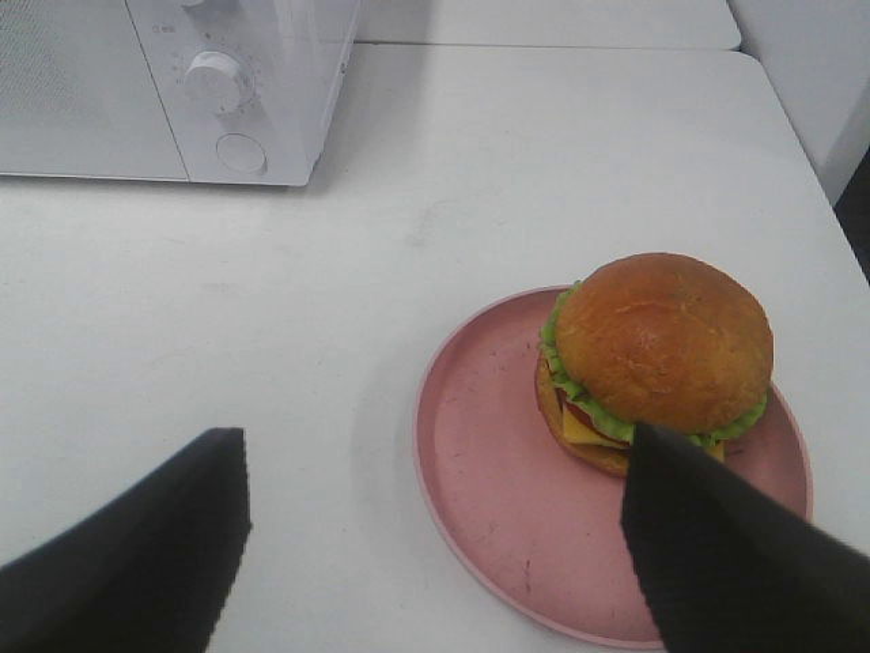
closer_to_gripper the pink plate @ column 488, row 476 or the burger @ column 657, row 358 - The burger
